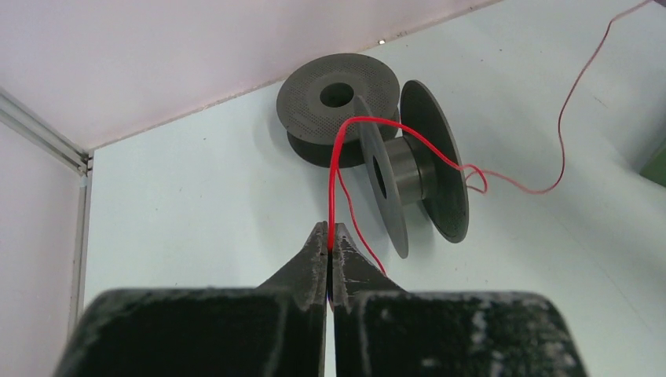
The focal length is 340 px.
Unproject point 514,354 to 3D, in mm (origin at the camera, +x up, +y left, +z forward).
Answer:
(-15, -16, 30)

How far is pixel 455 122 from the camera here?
55.7cm

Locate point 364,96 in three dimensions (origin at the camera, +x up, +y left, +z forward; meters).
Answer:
(0.144, -0.044, 0.528)

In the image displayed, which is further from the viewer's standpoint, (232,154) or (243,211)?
(232,154)

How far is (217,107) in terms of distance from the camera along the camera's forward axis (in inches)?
26.29

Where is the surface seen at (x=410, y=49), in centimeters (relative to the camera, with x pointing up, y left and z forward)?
(27.8, -14.9, 66.9)

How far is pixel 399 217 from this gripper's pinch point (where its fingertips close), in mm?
199

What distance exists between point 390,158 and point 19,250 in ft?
1.833

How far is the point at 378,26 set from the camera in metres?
0.679

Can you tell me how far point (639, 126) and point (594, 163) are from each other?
10.3 centimetres

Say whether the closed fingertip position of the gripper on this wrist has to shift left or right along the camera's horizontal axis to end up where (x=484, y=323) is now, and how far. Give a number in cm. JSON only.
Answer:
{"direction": "right", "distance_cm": 1.6}

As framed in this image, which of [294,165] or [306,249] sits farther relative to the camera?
[294,165]

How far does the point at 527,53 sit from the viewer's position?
61.3 cm

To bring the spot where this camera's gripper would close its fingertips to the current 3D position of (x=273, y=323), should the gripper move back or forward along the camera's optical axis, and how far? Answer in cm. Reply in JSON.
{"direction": "back", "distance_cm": 11.6}

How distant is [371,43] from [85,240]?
0.638m

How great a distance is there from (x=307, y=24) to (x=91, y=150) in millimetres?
497

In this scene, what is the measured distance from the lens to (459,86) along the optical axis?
598mm

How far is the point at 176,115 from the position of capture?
683 millimetres

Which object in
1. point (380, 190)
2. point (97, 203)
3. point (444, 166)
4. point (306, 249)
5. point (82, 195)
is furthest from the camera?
point (82, 195)

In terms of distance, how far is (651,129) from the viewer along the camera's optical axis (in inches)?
19.50

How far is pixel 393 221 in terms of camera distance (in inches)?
14.86

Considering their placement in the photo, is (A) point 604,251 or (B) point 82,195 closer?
(A) point 604,251

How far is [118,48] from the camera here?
55.0 centimetres

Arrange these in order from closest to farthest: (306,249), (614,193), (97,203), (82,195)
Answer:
(306,249) → (614,193) → (97,203) → (82,195)

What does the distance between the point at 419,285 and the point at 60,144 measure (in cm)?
69.5

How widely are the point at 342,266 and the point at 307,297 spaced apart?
0.94 inches

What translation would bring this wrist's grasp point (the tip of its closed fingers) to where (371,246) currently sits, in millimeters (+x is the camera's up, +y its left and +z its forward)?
(-61, -52, 321)
